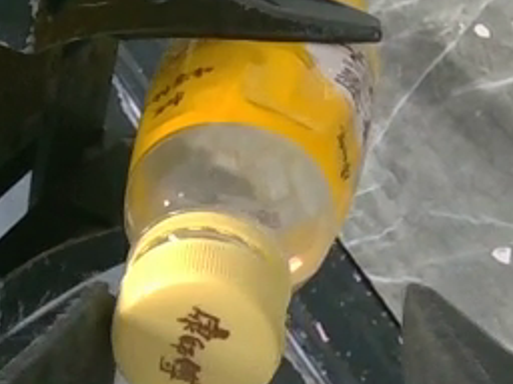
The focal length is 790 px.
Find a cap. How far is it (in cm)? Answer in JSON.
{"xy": [199, 321], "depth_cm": 13.0}
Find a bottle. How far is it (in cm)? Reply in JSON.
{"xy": [247, 153], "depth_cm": 16.8}
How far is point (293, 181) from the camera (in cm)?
16.6
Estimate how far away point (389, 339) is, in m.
0.426
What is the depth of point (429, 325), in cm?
11.5
